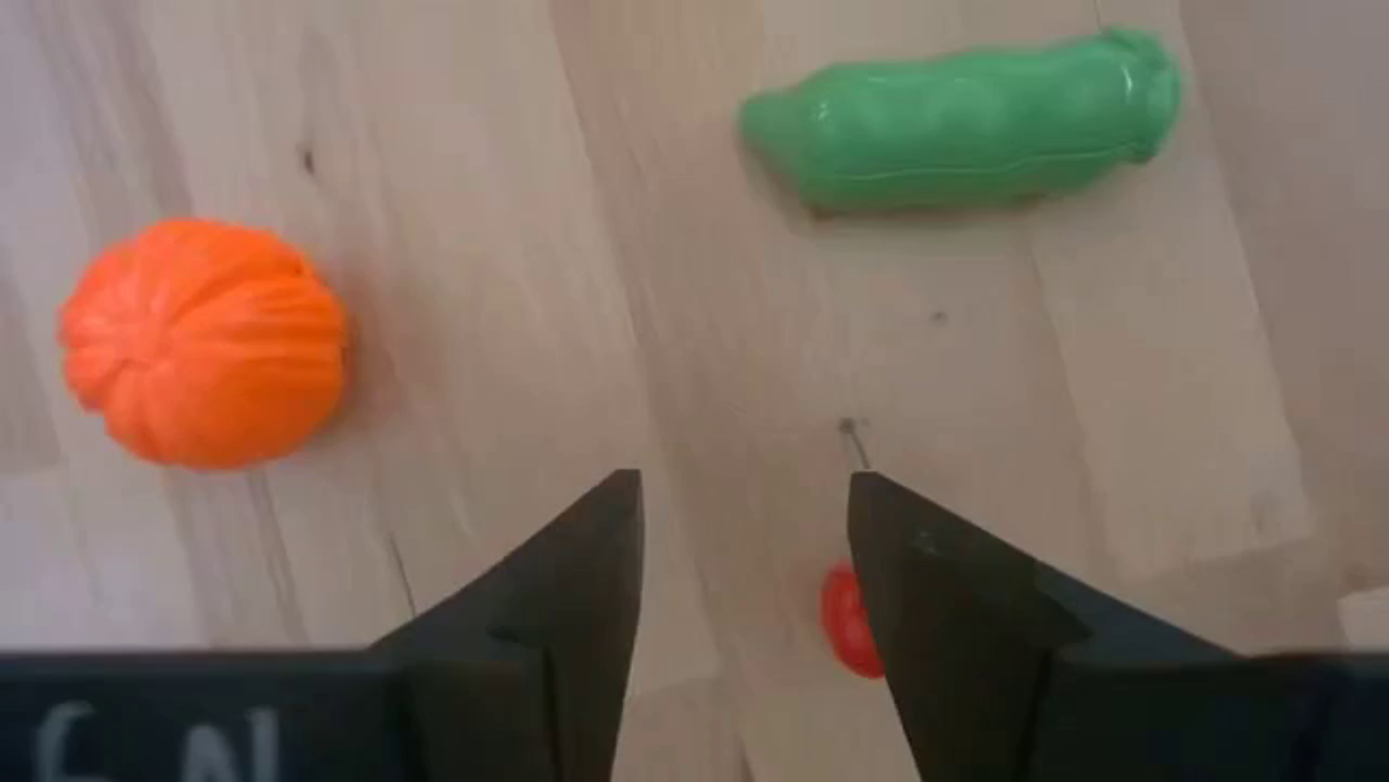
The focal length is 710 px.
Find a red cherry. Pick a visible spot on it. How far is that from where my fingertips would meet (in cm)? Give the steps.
Where the fingertips would meet: at (759, 507), depth ≈ 10.9 cm
Red cherry: at (840, 600), depth ≈ 15.5 cm
Ahead = object depth - fingertip depth = 15.5 - 10.9 = 4.6 cm
Right of the fingertips ≈ 2.3 cm
Down from the fingertips ≈ 2.9 cm
Straight-line distance = √(ahead² + right² + down²) = √(4.6² + 2.3² + 2.9²) = 5.9 cm
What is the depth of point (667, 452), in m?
0.169
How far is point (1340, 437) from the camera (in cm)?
16.3
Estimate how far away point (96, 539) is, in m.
0.176
